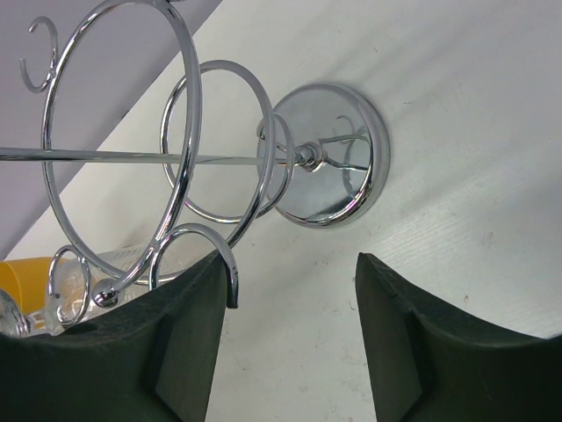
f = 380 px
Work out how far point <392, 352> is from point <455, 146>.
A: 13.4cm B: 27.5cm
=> B
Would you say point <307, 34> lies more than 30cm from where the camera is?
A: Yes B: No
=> A
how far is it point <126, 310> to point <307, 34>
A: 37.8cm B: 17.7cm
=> A
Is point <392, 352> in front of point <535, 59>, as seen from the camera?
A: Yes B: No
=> A
